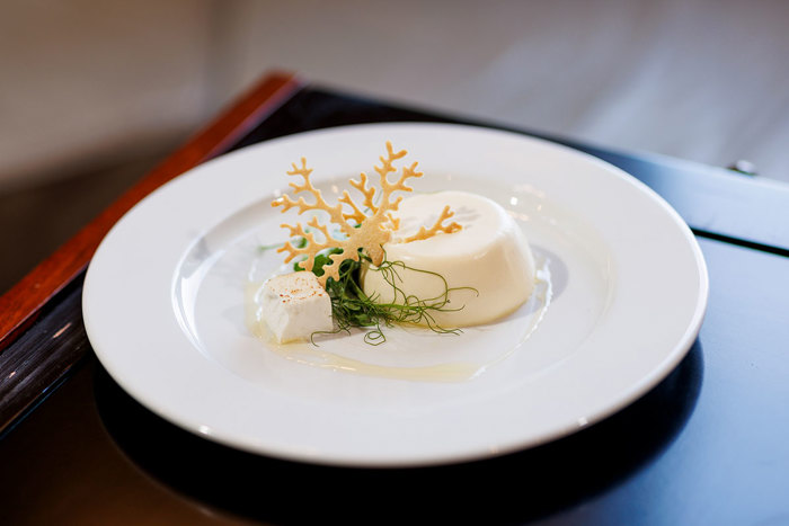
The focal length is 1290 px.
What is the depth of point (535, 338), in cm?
54.6
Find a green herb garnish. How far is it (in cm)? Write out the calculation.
Pixel: (370, 308)
Opposite edges: (293, 267), (458, 310)
Span in the image = sqrt((458 - 293)**2 + (310 - 267)**2) = 171 px
Real span ~ 7.4 cm
Depth = focal length * real span / span in the image = 1290 * 7.4 / 171 = 55.8 cm
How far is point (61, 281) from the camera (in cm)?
58.0
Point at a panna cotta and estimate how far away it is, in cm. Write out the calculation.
Pixel: (458, 260)
Opposite edges: (363, 269), (532, 269)
Span in the image = 532 - 363 = 169 px
Real span ~ 7.4 cm
Depth = focal length * real span / span in the image = 1290 * 7.4 / 169 = 56.5 cm
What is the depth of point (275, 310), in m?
0.543
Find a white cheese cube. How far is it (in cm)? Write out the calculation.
Pixel: (295, 306)
Opposite edges: (263, 291), (333, 324)
Span in the image = sqrt((333 - 263)**2 + (324 - 291)**2) = 77 px
Real span ~ 3.3 cm
Depth = focal length * real span / span in the image = 1290 * 3.3 / 77 = 55.3 cm
